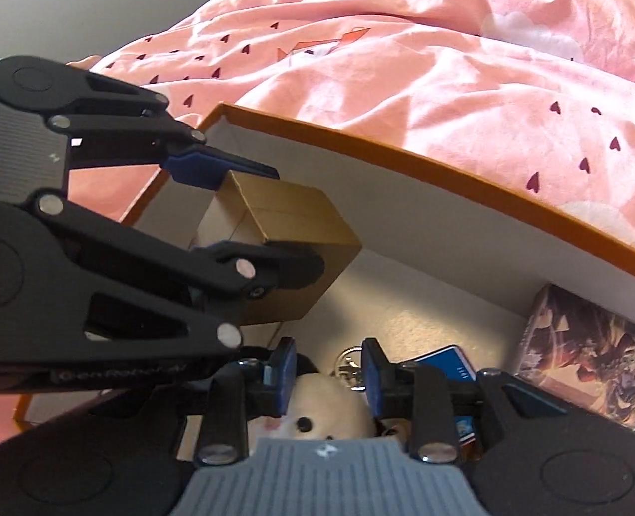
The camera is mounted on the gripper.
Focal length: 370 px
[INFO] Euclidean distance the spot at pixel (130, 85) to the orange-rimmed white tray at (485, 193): 6.3 inches
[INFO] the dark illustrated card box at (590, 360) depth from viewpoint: 6.0 inches
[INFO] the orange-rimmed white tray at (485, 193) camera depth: 6.0 inches
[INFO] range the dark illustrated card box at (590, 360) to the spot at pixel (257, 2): 23.3 inches
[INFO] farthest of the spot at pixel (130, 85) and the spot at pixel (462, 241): The spot at pixel (462, 241)
